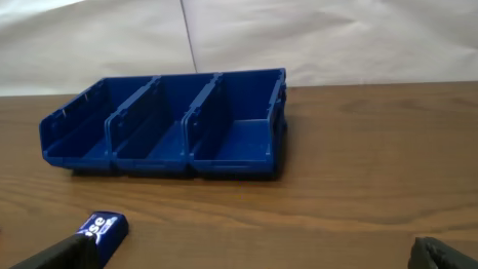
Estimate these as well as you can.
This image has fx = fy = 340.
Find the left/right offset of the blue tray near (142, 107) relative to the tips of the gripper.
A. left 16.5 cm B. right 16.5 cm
A

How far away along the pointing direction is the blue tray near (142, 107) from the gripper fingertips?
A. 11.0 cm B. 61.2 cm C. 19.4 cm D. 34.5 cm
D

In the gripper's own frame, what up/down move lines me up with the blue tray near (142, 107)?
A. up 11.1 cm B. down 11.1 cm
B

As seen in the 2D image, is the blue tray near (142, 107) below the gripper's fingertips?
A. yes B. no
B

